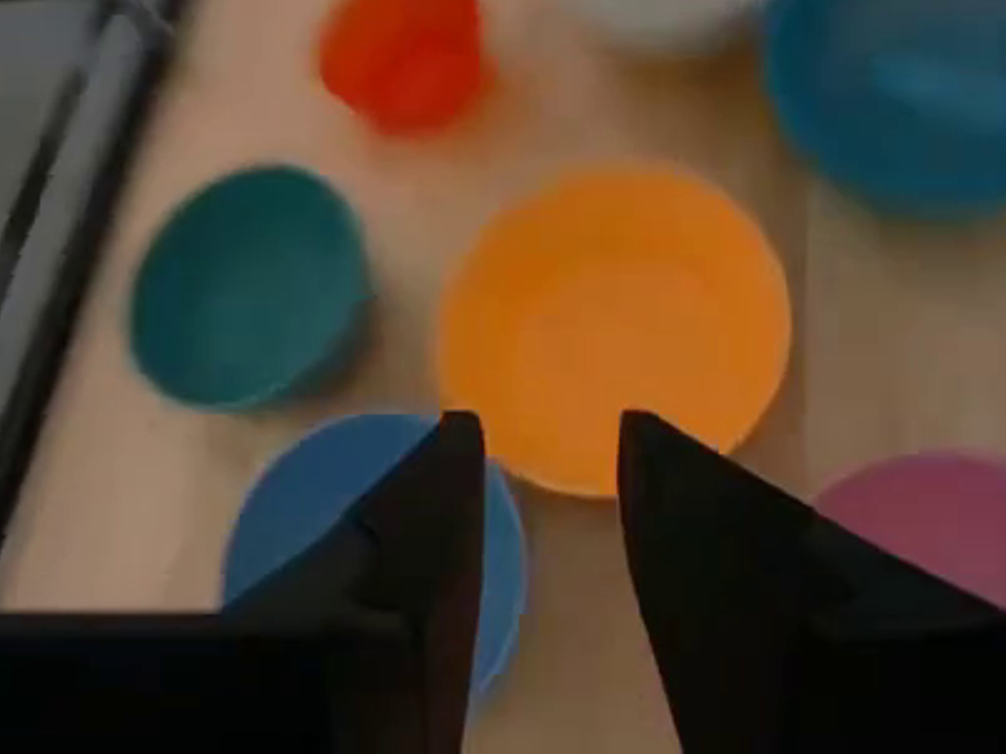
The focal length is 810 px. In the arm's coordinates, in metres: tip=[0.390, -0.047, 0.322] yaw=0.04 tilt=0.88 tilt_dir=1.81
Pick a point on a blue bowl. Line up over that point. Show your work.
Blue bowl: at (982, 18)
Spot straight below the gripper: (672, 675)
Error right in the image ≈ 0.197 m
Error up in the image ≈ 0.301 m
Image right, in the arm's axes = (cos(yaw), sin(yaw)) = (cos(0.04), sin(0.04)) = (0.999, 0.040)
Image up, in the arm's axes = (-sin(yaw), cos(yaw)) = (-0.040, 0.999)
Move = error right × image right + error up × image up = 0.197 × (0.999, 0.040) + 0.301 × (-0.040, 0.999) = (0.185, 0.309) m
New position = tip + move = (0.390, -0.047) + (0.185, 0.309) = (0.575, 0.262) m
Length of the move = √(0.185² + 0.309²) = 0.360 m
Already lined up (within 0.02 m)? 0.360 ≥ 0.02, so no
